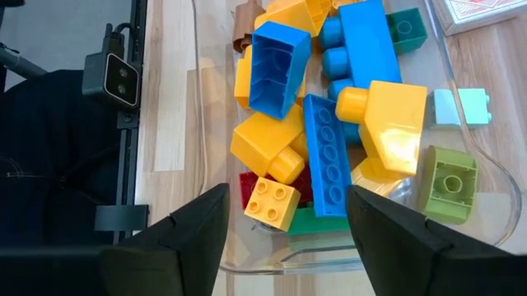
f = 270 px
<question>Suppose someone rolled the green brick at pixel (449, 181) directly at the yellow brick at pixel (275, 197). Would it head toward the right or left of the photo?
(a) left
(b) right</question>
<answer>a</answer>
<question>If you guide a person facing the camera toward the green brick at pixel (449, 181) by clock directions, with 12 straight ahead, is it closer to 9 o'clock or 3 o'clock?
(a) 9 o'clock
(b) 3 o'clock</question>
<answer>a</answer>
